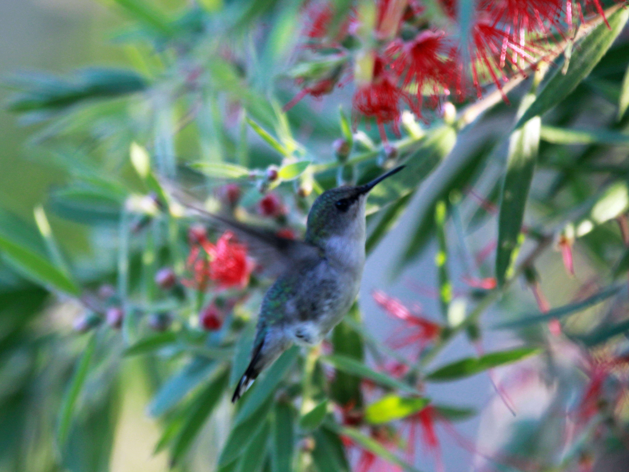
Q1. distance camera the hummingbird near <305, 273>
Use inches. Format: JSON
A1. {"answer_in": 12.5}

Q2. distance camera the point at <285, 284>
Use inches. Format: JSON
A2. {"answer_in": 12.7}

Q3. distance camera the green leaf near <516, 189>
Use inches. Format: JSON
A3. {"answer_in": 11.4}

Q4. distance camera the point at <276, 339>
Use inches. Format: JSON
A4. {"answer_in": 12.6}

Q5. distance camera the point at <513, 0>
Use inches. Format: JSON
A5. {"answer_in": 11.0}

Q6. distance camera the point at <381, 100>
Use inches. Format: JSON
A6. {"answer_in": 12.0}

